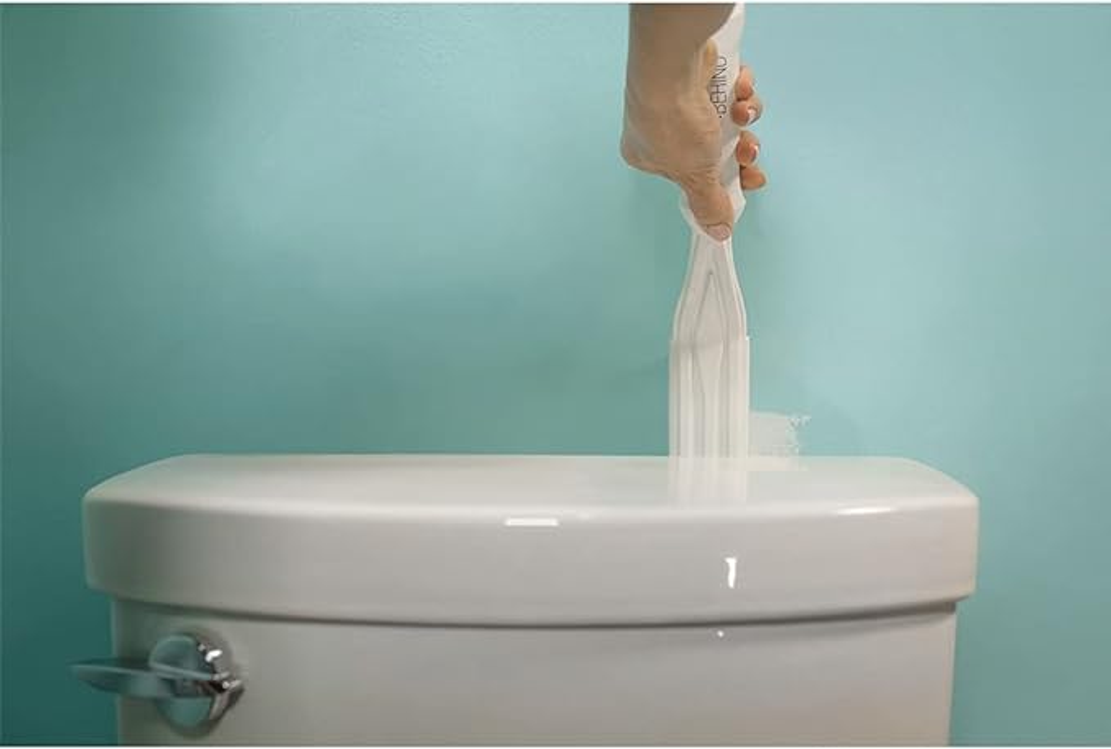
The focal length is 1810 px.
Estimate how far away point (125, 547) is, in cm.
95.0
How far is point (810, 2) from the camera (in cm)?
123.8
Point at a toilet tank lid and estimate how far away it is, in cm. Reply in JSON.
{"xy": [529, 540], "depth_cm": 91.1}
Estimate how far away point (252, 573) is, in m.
0.922
